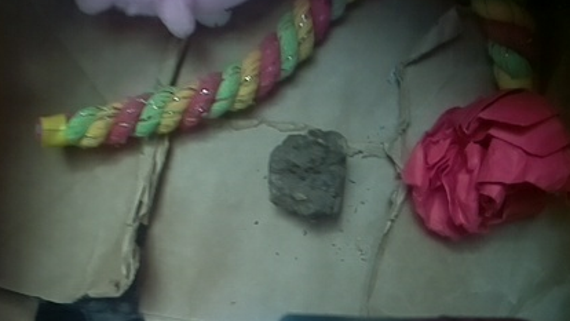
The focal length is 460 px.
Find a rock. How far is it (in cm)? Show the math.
Position in the image: (309, 164)
Edge pixels: (269, 174), (346, 174)
Size in the image = 346 - 269 = 77 px
Real size ~ 3.3 cm
Distance from the camera = focal length * real size / size in the image = 460 * 3.3 / 77 = 19.7 cm
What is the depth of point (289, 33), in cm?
18.1
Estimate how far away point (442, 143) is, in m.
0.170
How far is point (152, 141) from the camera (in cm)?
20.1
